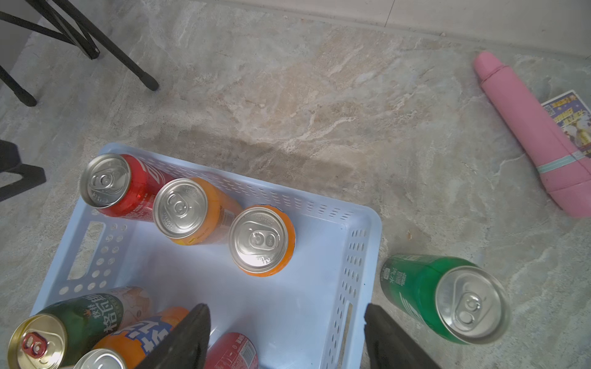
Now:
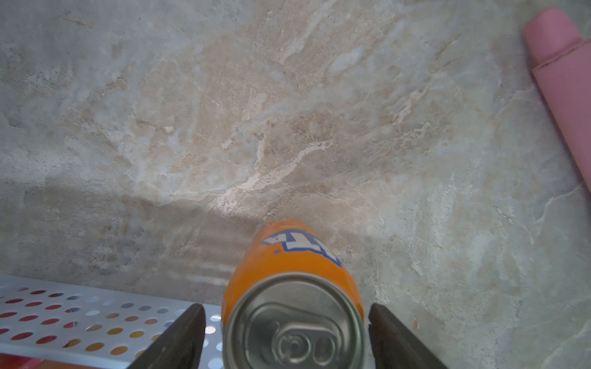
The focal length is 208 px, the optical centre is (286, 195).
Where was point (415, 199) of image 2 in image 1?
[408, 153]
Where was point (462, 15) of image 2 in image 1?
[434, 57]
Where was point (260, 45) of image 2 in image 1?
[317, 68]
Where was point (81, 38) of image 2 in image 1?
[225, 61]
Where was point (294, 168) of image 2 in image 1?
[331, 130]
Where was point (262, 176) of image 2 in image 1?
[311, 133]
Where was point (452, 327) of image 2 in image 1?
[436, 240]
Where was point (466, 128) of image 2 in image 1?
[440, 115]
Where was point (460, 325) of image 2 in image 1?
[442, 240]
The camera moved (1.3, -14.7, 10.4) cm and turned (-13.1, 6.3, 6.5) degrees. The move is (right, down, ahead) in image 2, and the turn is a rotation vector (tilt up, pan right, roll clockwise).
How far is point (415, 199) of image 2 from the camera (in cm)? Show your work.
Same point in image 1: (408, 153)
Lens distortion: small
Corrected for the turn = (408, 153) rotated by (13.1, -6.3, -6.5) degrees = (379, 91)
Shift in y = 91 - 199 = -108 px
Pixels from centre = 91 - 195 = -104 px
Depth = (focal length × move down - pixels from centre × move ahead) / shift = (208 × (-14.7) - (-104) × 10.4) / (-108) = (-3057.6 - (-1081.6)) / (-108) = -1976 / (-108) = 18.3 cm
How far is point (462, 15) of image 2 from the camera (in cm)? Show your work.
Same point in image 1: (434, 57)
Lens distortion: small, but non-square pixels can throw off triangulation
Depth ≈ 18.8 cm
